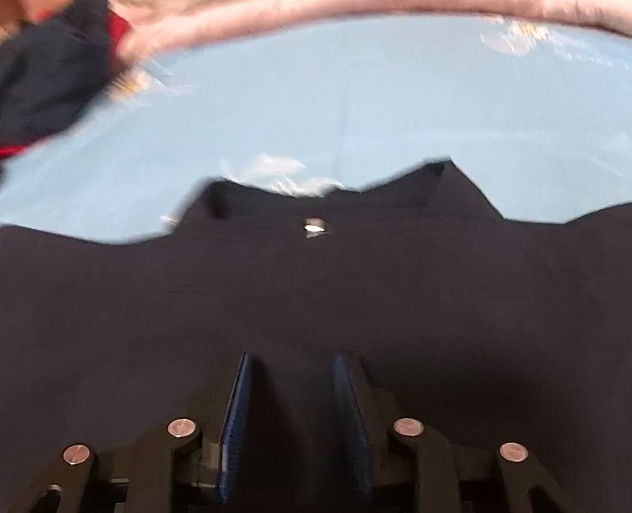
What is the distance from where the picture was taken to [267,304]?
134 mm

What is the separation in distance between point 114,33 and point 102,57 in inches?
3.49

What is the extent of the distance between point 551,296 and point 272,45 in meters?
0.42

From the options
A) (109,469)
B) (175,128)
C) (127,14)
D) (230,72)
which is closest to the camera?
(109,469)

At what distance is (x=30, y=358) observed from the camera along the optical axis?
0.13 metres

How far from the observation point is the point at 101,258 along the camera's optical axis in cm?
16.2

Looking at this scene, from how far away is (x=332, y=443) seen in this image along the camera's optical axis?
0.10 metres

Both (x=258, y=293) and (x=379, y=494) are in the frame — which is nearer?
(x=379, y=494)

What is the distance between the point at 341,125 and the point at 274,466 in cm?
22.2

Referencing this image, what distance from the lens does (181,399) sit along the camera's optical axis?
0.12 meters

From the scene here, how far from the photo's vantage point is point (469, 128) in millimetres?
216

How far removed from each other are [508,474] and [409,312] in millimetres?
73

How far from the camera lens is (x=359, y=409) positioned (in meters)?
0.08

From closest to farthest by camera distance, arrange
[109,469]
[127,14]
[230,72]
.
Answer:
[109,469] < [230,72] < [127,14]

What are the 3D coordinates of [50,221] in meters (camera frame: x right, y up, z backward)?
(-0.252, 0.037, -0.269)

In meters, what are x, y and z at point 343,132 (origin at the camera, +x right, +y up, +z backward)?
(0.020, 0.088, -0.241)

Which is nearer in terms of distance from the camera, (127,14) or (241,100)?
(241,100)

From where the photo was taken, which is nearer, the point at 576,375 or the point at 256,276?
the point at 576,375

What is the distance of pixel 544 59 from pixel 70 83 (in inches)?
23.46

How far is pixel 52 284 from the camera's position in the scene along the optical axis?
154 mm

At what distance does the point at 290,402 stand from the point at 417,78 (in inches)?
11.02

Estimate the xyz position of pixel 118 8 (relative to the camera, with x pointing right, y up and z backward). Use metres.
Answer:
(-0.351, 0.466, -0.459)

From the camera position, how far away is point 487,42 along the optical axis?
0.31 meters
